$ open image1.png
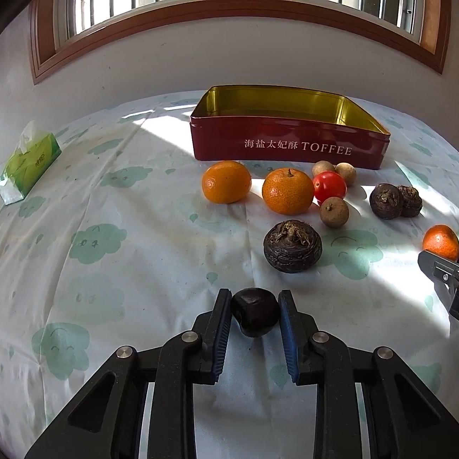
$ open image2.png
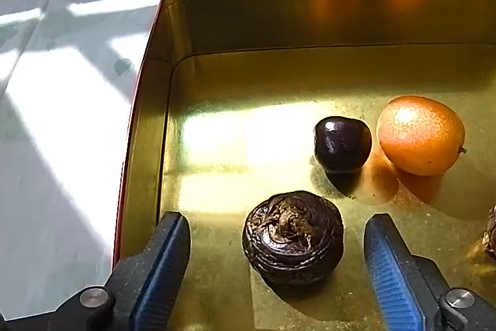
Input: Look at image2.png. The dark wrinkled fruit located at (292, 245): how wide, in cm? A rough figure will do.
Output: 4
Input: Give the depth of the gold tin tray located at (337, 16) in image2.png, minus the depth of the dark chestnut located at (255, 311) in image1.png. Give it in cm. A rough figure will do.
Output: 12
